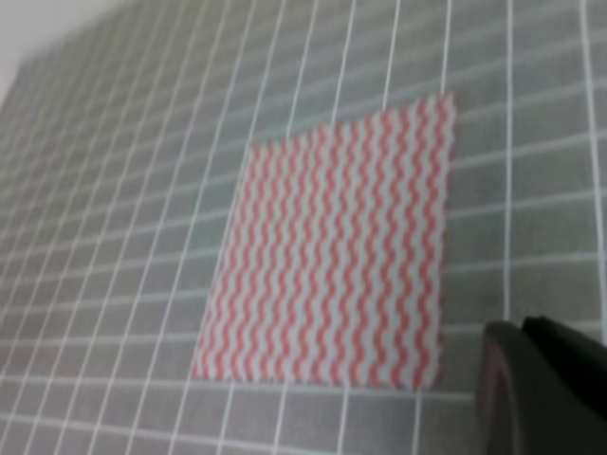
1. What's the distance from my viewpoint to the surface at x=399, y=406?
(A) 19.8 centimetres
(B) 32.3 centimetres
B
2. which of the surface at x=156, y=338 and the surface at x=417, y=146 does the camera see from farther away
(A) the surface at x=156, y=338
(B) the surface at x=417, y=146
A
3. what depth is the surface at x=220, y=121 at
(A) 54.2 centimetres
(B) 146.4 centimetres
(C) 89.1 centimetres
A
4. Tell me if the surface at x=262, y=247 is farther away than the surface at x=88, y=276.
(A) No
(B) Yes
A
